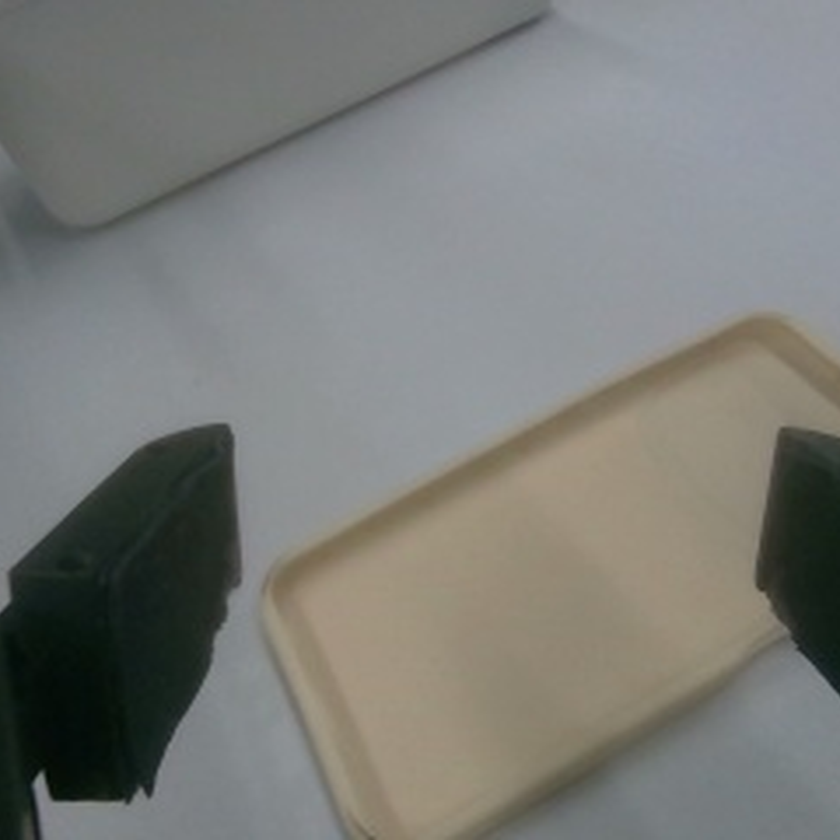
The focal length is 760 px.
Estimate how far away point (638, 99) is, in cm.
32.0
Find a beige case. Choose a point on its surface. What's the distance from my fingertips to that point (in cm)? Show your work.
Where the fingertips would meet: at (489, 464), depth ≈ 11.2 cm
Beige case: at (530, 607), depth ≈ 18.7 cm
Forward = object depth - fingertip depth = 18.7 - 11.2 = 7.5 cm
Right of the fingertips ≈ 1.6 cm
Down from the fingertips ≈ 4.0 cm
Total distance = √(forward² + right² + down²) = √(7.5² + 1.6² + 4.0²) = 8.6 cm
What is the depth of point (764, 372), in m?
0.219
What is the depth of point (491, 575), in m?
0.194
